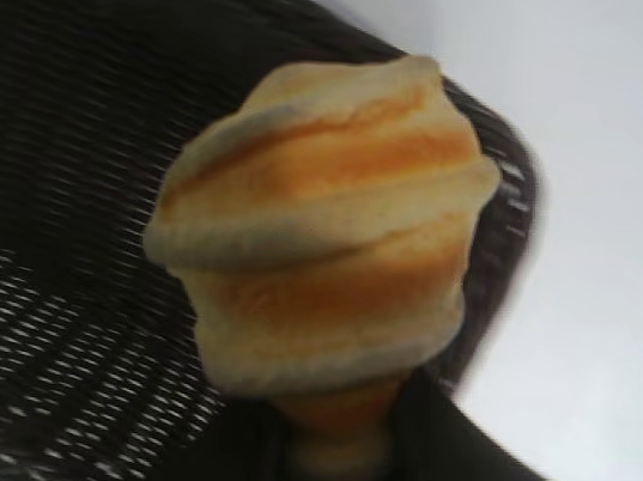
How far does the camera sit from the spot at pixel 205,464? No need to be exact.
8 cm
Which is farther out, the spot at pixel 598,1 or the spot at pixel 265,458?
The spot at pixel 598,1
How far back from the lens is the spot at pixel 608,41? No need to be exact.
31 cm
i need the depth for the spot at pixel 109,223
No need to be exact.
30 cm
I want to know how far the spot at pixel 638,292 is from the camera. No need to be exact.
31 cm
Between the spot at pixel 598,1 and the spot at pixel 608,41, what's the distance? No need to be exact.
2 cm
